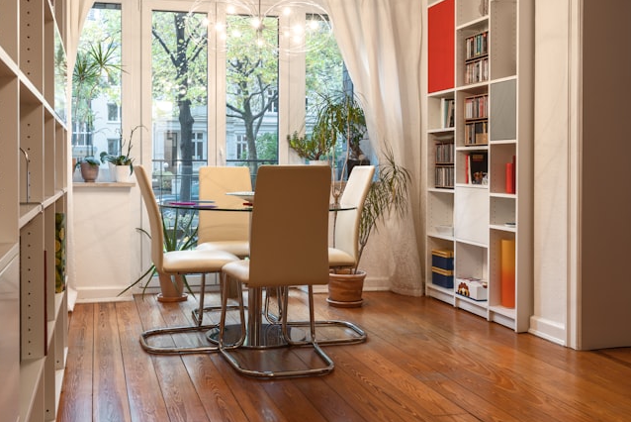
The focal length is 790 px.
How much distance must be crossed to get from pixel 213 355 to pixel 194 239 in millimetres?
2060

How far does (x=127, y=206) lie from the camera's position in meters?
5.71

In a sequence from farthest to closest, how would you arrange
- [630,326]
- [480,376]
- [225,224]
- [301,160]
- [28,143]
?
[301,160], [225,224], [630,326], [480,376], [28,143]

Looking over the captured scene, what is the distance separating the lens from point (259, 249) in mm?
3671

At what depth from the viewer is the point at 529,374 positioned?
370 cm

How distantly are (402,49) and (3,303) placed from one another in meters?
5.12

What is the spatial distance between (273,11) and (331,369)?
338cm

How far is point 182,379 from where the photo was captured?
3.59 meters

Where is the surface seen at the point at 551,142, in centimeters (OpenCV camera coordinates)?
(134, -39, 447)

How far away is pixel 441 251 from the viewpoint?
229 inches

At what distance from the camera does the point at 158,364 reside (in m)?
3.88

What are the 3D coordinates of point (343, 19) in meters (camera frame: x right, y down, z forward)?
(0.22, -1.46, 6.01)

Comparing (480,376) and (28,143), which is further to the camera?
(480,376)

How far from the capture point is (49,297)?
8.35 ft

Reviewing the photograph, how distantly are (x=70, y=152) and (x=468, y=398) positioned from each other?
3533mm

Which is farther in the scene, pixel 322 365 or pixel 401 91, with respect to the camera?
pixel 401 91

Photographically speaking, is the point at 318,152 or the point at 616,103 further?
the point at 318,152

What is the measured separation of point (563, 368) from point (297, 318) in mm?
1858

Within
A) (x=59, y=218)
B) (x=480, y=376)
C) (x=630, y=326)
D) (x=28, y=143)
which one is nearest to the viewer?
(x=28, y=143)

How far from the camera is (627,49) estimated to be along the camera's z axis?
425 centimetres

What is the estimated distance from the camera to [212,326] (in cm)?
469

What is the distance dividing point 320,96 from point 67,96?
2.10 m

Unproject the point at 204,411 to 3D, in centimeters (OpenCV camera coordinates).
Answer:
(-44, 80, 312)
